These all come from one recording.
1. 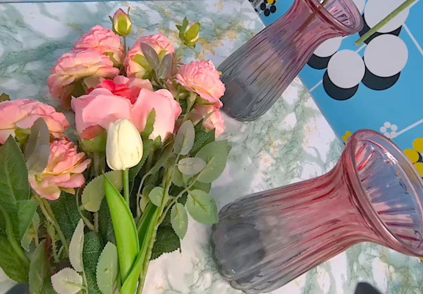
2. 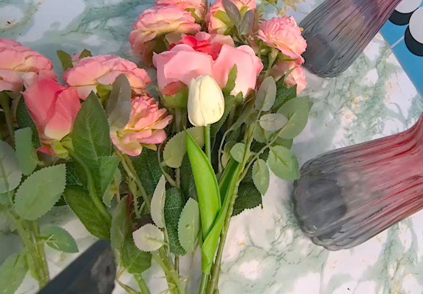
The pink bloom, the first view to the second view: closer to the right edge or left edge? Right edge
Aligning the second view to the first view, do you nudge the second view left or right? Left
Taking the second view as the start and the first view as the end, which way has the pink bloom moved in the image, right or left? Left
